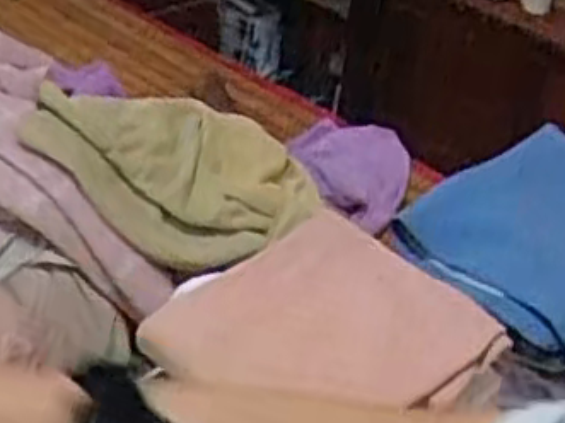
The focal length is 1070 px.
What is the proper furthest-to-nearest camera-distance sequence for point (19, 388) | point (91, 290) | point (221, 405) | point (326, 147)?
1. point (326, 147)
2. point (91, 290)
3. point (221, 405)
4. point (19, 388)

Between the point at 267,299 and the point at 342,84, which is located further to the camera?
the point at 342,84

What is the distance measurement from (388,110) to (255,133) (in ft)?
4.705

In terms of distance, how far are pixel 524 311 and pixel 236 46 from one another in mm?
1985

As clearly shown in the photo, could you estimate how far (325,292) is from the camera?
936mm

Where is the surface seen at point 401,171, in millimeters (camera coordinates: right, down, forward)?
(172, -58, 1557)

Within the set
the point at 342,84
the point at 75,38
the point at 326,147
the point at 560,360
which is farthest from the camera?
the point at 342,84

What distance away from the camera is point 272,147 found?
1.270 metres

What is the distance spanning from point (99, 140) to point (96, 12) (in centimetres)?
71.9

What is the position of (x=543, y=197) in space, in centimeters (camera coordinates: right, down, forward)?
(28.4, -1.6, 118.1)

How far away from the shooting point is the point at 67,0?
1890 millimetres

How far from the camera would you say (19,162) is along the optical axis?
116.5cm

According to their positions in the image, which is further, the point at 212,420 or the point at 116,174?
the point at 116,174

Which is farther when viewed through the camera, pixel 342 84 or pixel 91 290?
pixel 342 84

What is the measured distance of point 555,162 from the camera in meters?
1.189

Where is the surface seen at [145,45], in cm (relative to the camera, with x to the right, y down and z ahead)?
(-23.6, -28.8, 183.9)

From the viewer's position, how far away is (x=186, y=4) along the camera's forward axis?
9.364ft

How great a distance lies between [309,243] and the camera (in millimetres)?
932

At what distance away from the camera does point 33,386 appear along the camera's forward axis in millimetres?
326

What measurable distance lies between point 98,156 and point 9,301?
0.187 m

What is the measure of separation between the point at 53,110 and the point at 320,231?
40.4cm

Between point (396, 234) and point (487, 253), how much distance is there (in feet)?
0.361

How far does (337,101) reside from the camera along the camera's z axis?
2.840m
